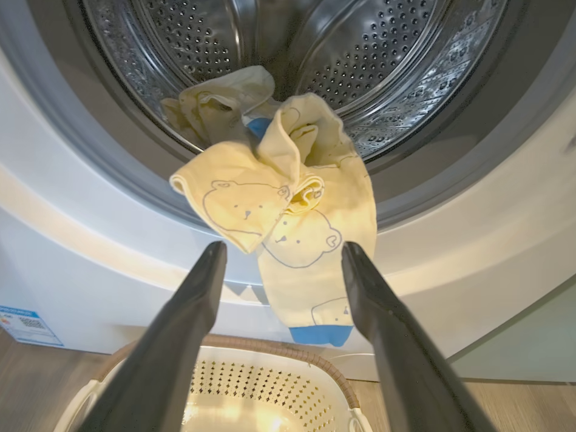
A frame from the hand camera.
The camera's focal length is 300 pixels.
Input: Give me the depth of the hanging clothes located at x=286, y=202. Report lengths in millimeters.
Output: 239mm
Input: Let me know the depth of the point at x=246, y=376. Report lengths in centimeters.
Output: 39.9cm
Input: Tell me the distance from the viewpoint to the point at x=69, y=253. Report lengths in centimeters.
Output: 25.3cm
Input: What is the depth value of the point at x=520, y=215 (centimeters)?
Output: 23.5cm
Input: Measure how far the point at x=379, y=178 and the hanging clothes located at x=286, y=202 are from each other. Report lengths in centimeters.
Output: 8.9cm
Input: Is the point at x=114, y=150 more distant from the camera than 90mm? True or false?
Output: true
